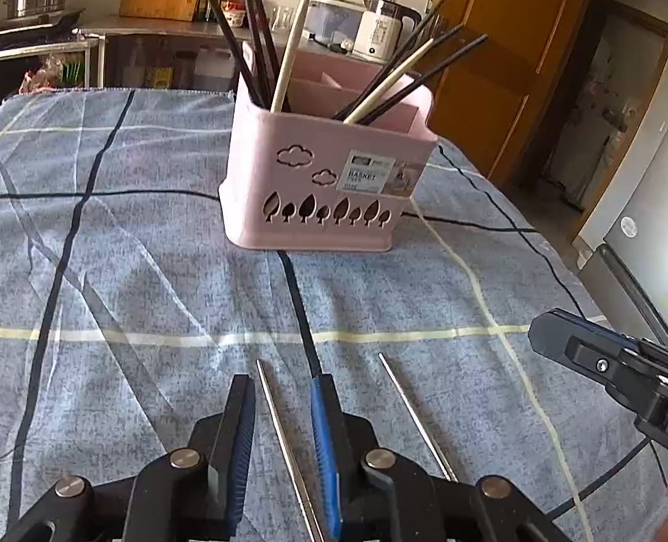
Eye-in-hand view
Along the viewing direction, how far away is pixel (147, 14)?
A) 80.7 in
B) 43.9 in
B
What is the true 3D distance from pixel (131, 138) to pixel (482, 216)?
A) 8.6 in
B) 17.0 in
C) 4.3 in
B
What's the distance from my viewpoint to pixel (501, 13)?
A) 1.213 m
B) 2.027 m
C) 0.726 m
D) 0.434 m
A
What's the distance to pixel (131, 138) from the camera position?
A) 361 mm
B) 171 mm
A
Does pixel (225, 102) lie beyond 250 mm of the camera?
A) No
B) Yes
B
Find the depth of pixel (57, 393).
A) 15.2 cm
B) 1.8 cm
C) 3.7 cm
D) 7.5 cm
A
